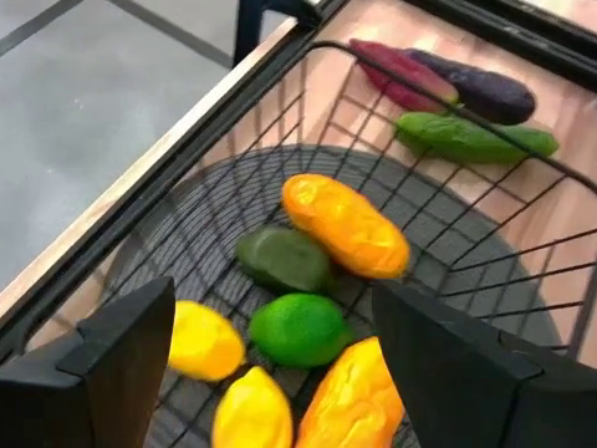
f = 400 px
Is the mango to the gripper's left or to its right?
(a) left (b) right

(b) right

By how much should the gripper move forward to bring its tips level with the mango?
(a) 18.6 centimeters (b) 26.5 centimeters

(a) 18.6 centimeters

